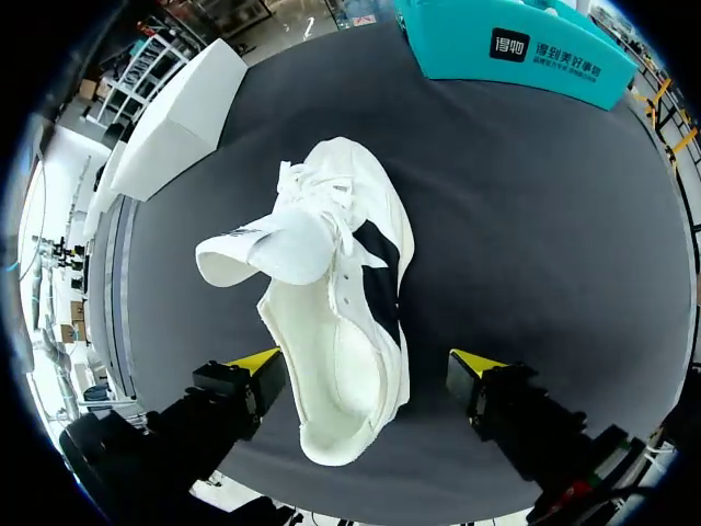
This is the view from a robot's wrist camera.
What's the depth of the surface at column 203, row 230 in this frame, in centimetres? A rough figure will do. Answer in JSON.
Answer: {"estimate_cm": 31}
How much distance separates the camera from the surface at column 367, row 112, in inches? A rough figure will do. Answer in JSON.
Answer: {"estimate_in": 10}
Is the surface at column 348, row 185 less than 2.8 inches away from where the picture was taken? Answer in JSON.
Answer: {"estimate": false}
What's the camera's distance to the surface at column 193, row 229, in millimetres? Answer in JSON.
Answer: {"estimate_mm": 321}
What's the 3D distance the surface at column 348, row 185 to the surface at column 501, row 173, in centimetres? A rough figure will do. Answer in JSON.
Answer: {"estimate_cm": 18}
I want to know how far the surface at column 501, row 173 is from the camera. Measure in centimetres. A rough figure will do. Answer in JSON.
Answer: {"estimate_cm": 21}
